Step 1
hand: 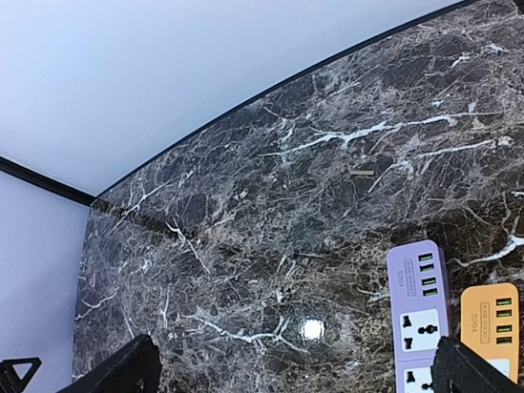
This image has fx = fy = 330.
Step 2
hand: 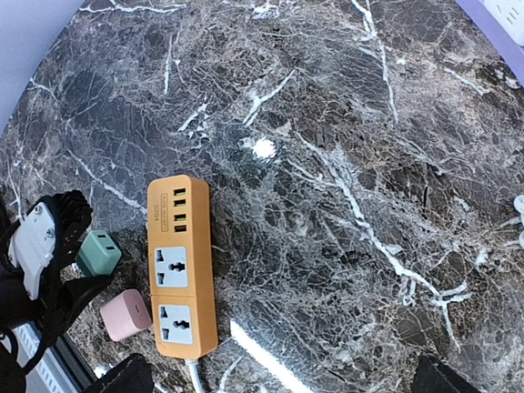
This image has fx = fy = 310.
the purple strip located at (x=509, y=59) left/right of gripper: right
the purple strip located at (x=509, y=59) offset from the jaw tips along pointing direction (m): 0.190
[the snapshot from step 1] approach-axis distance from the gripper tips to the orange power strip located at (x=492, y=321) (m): 0.087
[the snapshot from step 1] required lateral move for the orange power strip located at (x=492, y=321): right
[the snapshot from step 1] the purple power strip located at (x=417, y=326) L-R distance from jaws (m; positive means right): +0.102
